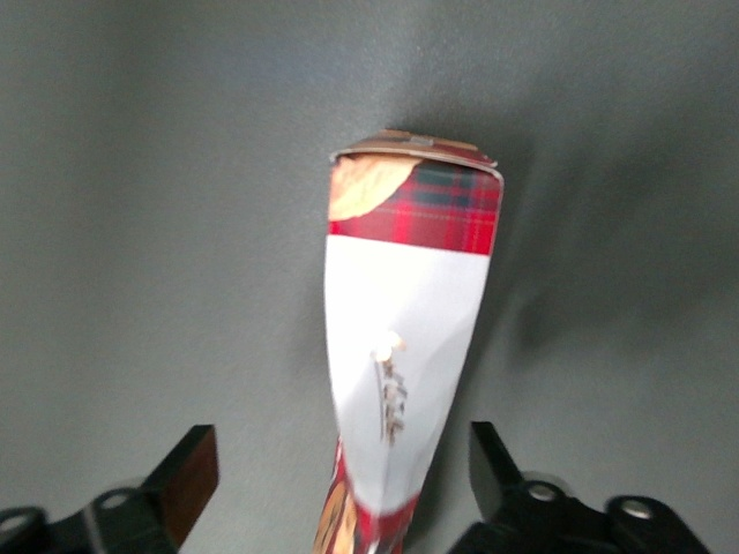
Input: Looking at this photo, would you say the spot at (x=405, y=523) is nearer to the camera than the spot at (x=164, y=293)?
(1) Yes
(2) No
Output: (1)
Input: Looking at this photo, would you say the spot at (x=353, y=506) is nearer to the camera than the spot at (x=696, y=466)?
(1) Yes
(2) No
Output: (1)
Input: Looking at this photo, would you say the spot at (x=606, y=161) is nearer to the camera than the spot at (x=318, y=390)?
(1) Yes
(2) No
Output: (1)
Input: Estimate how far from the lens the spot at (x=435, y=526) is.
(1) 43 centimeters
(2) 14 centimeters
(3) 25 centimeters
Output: (3)
